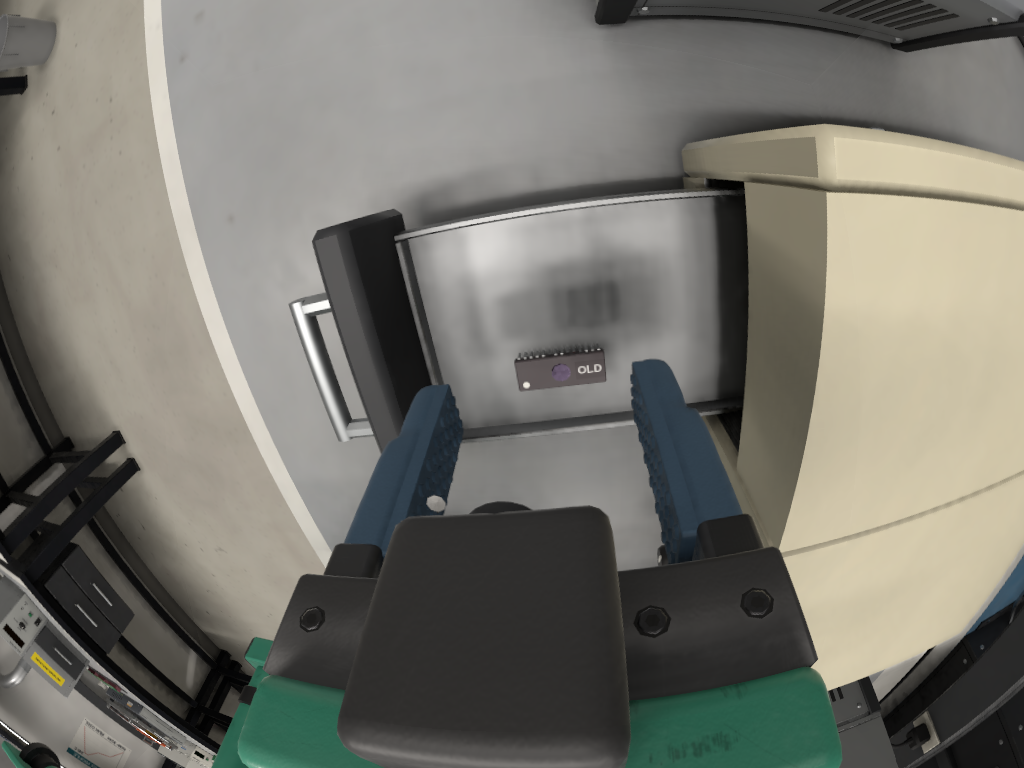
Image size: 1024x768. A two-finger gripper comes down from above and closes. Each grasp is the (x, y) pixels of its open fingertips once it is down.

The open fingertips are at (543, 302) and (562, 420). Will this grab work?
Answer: No

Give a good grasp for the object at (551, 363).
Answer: [[555, 323], [564, 403]]

